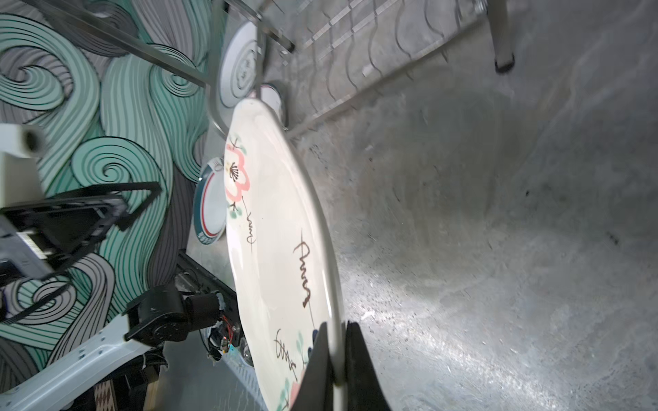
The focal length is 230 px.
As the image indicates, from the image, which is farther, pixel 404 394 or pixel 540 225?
pixel 404 394

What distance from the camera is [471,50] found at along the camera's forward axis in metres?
0.250

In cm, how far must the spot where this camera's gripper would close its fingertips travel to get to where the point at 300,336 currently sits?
6.8

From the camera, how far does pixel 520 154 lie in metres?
0.213

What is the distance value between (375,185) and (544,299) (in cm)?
19.2

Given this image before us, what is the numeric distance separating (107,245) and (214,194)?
0.967 ft

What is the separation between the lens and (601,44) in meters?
0.188

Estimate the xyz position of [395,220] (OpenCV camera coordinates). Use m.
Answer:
(0.070, 0.020, 0.282)

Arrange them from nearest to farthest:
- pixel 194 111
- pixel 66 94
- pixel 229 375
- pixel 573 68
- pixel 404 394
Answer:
pixel 573 68 < pixel 404 394 < pixel 229 375 < pixel 66 94 < pixel 194 111

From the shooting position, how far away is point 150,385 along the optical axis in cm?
66.6

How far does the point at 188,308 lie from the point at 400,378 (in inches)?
15.77

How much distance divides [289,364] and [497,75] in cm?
30.6

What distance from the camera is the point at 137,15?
23.00 inches

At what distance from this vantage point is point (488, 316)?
213 millimetres

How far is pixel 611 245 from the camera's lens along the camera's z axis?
17.2 cm

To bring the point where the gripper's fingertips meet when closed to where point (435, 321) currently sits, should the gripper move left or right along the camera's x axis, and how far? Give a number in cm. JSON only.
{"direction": "right", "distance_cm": 10.2}

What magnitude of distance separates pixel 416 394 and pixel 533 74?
0.317 metres

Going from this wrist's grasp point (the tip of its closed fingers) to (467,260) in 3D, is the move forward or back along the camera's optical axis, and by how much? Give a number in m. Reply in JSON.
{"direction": "forward", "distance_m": 0.135}

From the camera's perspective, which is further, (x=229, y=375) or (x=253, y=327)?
(x=229, y=375)

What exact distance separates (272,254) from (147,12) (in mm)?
790

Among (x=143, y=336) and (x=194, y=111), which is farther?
(x=194, y=111)

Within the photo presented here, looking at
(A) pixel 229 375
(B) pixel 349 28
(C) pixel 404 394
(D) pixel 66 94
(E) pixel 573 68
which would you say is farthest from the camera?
(D) pixel 66 94

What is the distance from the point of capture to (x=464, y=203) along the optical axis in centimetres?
23.7

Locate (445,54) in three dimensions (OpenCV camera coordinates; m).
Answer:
(0.123, -0.161, 0.268)

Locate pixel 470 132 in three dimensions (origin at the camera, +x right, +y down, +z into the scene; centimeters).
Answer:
(13.7, -6.8, 24.2)

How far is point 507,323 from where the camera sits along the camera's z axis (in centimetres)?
20.4

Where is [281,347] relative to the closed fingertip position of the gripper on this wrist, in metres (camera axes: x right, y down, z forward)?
(-0.041, 0.050, 0.076)
